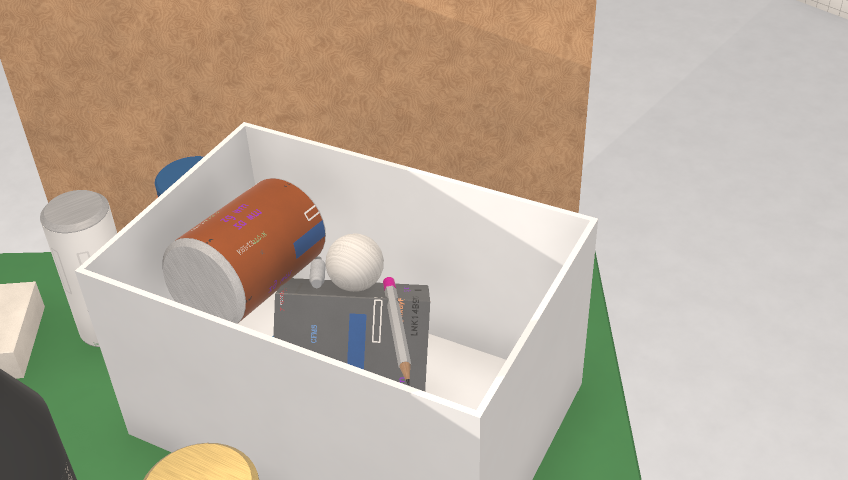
To grasp the ball, the gripper must open about 41 mm.
The estimated depth of the can at x=245, y=250 from the camera is 719 mm.
Measured point to point, the pencil at x=397, y=328 and the can at x=245, y=250 are 120 mm apart.
